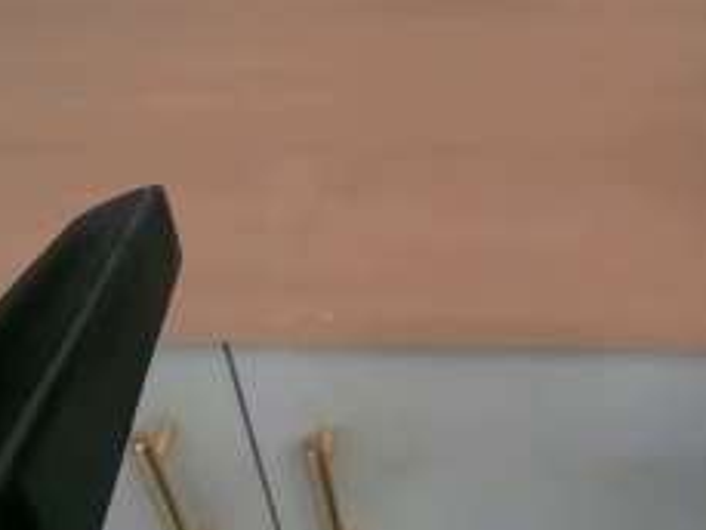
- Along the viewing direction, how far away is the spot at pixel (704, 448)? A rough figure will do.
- 44 cm.
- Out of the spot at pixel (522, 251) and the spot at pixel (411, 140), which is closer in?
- The spot at pixel (522, 251).
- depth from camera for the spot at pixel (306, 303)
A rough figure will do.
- 40 cm.
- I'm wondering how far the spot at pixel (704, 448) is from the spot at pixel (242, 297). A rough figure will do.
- 21 cm.
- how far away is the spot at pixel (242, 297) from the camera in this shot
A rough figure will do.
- 40 cm.
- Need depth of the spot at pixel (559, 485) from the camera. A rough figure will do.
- 47 cm.
